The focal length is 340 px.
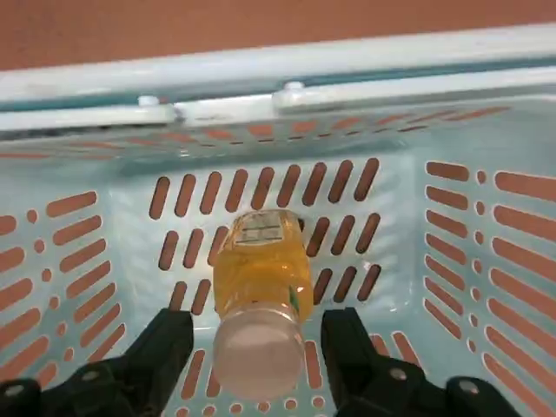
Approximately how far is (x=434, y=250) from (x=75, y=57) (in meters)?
0.318

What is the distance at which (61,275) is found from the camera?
221mm

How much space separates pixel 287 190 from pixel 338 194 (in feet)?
0.140

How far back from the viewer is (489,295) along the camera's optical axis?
0.671 ft

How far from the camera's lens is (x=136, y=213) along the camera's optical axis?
28.5 centimetres

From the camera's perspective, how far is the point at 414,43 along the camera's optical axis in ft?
0.311

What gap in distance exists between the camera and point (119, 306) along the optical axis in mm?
288

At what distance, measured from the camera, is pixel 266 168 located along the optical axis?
11.01 inches

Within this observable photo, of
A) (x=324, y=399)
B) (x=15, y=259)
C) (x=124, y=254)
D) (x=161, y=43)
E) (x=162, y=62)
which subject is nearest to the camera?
(x=162, y=62)

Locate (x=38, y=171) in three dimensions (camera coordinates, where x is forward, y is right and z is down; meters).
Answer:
(0.203, -0.147, -0.025)

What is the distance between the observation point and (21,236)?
19.3 centimetres

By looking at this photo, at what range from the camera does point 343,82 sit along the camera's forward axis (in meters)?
0.101

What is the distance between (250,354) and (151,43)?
0.240m

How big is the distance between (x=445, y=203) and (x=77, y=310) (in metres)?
0.272

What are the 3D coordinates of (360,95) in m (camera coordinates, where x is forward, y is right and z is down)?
(0.101, 0.024, -0.035)

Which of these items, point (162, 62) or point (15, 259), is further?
point (15, 259)

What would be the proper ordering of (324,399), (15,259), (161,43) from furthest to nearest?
(161,43) > (324,399) > (15,259)

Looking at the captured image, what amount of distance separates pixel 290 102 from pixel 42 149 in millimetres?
114

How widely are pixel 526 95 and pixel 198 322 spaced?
291 millimetres

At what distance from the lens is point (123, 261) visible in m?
0.291

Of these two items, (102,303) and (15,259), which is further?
(102,303)

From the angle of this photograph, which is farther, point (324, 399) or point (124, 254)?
point (124, 254)

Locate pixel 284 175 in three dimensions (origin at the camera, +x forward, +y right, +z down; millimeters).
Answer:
(281, 3, -31)
